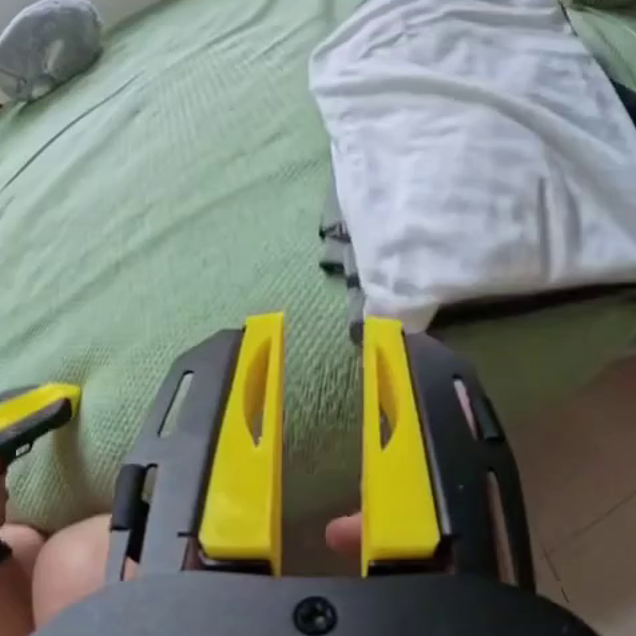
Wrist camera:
camera proximity the spot at [623, 466] vs the spot at [83, 270]: The spot at [83, 270]
sensor-to-spot at [305, 302] distance: 9.9 inches
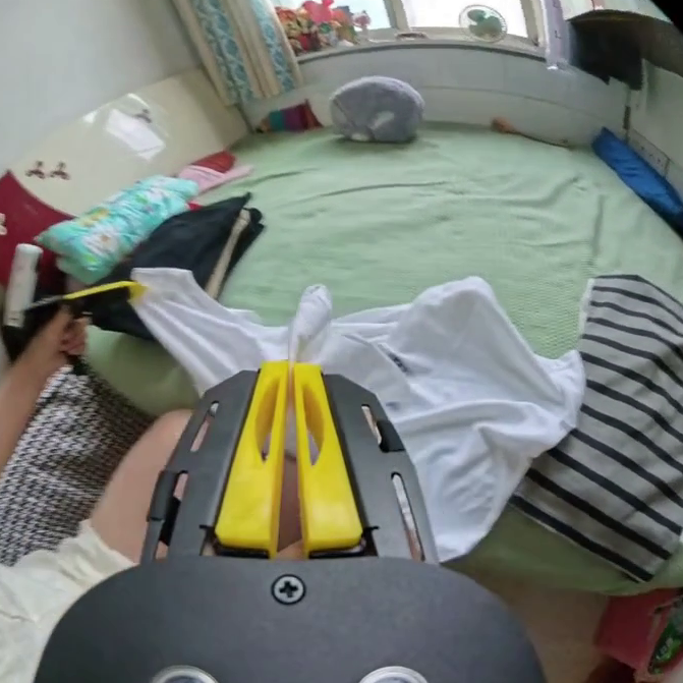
camera proximity the spot at [332, 487] vs the spot at [314, 248]: The spot at [332, 487]
sensor-to-spot at [182, 162] distance: 41.3 inches
